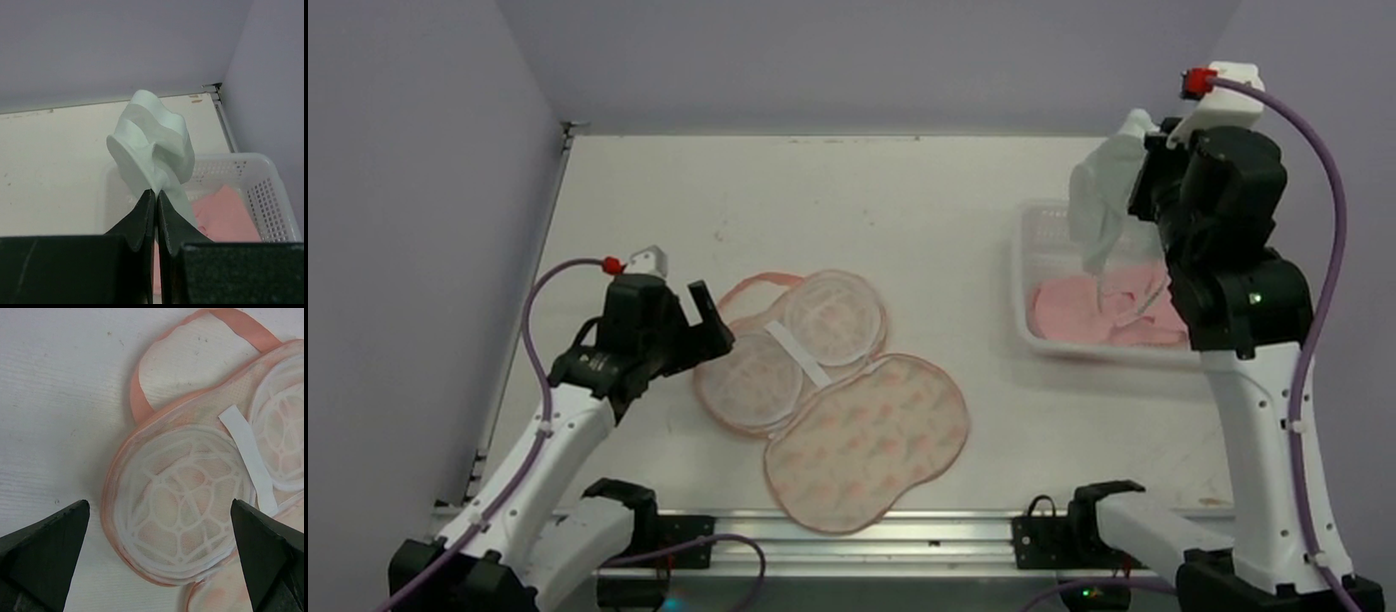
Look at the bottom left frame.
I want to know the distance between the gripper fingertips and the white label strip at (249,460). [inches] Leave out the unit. 5.6
